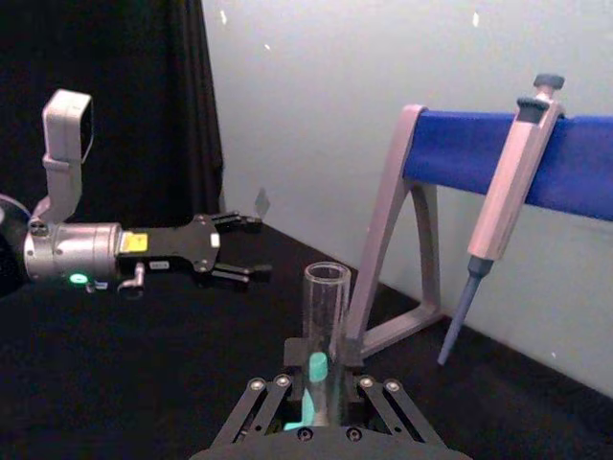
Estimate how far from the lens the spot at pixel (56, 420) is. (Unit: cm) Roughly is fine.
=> 33
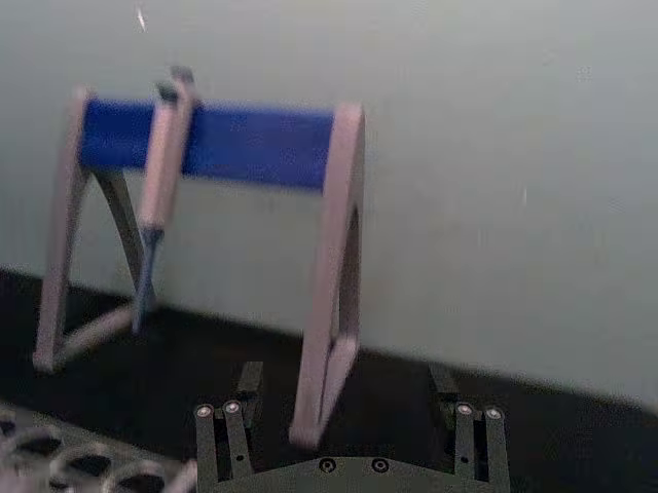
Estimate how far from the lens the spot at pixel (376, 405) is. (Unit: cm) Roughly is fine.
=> 39
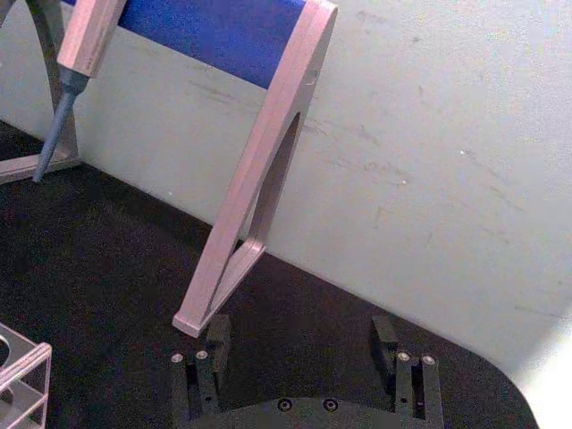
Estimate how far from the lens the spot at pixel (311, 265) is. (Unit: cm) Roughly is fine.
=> 45
